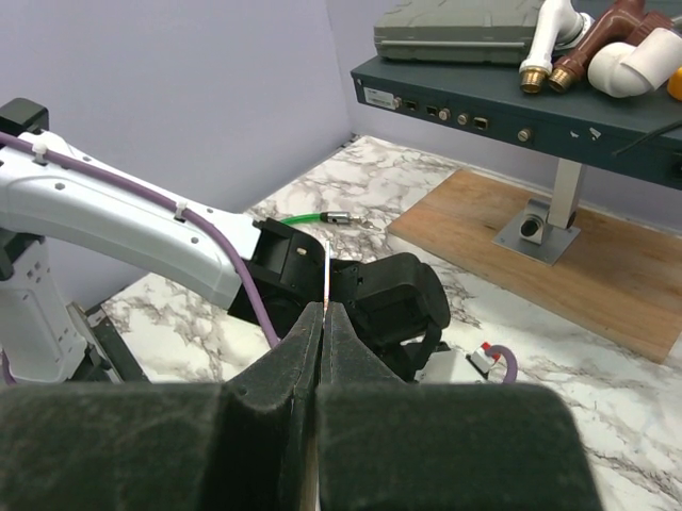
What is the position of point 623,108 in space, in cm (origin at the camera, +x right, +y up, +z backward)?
(23.0, 12.3, -33.9)

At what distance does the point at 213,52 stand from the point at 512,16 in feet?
1.860

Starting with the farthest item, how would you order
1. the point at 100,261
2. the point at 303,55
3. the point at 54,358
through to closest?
the point at 303,55, the point at 100,261, the point at 54,358

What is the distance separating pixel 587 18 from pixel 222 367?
1.974ft

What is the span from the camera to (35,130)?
0.293 metres

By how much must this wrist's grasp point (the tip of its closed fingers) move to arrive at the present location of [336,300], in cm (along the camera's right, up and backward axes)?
(0.0, -1.6, -19.6)

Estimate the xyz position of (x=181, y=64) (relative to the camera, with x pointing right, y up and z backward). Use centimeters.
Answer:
(-29.1, 34.7, -74.3)

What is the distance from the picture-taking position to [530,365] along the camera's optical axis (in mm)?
525

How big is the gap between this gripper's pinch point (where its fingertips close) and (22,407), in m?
0.118

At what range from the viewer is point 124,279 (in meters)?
0.831

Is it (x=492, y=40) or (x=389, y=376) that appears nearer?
(x=389, y=376)

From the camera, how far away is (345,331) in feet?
0.366

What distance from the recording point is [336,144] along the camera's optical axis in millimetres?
1078

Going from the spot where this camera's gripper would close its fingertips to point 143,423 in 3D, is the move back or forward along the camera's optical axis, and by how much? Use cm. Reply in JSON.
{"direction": "back", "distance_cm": 11.7}

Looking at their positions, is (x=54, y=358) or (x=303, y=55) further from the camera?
(x=303, y=55)

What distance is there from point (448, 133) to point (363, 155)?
201 millimetres

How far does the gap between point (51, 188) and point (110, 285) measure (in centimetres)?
61.5

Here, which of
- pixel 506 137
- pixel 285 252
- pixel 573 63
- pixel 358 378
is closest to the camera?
pixel 358 378

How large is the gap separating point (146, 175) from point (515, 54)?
25.74 inches

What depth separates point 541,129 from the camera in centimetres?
37.4

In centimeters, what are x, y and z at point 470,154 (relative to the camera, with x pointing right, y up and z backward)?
(26.1, 21.2, -85.9)

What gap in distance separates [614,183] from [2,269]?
31.25 inches

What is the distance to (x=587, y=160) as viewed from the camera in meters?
0.359

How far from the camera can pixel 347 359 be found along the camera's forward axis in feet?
0.303

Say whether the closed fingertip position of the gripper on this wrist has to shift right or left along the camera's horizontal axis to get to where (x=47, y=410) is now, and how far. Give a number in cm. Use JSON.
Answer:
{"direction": "left", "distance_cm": 1.8}

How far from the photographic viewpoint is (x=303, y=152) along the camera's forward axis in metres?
1.015

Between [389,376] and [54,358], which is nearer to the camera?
[389,376]
